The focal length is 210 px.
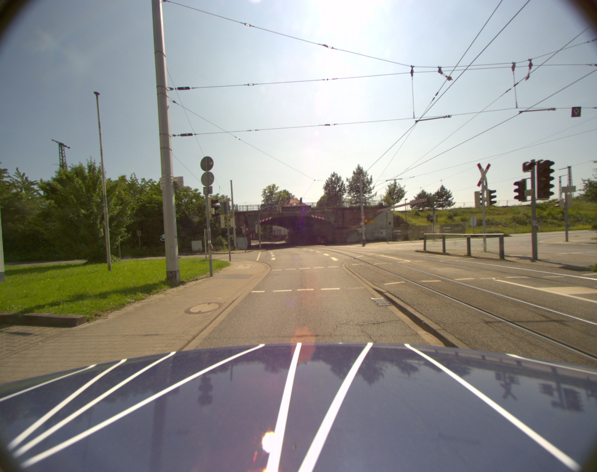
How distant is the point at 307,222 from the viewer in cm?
4056

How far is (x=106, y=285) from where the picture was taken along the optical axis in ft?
21.0

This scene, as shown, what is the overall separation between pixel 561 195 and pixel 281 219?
33.6 m

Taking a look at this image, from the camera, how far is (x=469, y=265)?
8.79m

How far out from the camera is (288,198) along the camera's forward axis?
77.2 meters

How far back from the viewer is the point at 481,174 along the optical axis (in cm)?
1045

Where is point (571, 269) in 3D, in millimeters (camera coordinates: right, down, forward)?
(8597, 996, 6627)

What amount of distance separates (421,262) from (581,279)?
478 cm

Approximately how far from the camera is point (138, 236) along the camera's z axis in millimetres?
23796

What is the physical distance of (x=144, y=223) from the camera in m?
24.7

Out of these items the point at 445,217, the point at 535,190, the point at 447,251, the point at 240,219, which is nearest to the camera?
the point at 535,190

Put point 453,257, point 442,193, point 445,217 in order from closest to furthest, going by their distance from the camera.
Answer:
point 453,257, point 445,217, point 442,193

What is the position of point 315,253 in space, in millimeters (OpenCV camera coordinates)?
(1435, 1320, 18635)

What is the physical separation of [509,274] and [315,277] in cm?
638

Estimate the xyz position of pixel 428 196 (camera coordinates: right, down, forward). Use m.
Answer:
(37.25, -12.19, 60.77)

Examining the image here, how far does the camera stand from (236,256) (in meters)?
20.3

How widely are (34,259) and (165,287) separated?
1128 inches

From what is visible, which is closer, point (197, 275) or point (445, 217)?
point (197, 275)

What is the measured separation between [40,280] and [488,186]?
20.1m

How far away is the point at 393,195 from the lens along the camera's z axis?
49376 millimetres

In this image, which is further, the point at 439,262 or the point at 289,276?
the point at 439,262

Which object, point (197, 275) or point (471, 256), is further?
point (471, 256)

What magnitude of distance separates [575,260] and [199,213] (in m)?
32.3
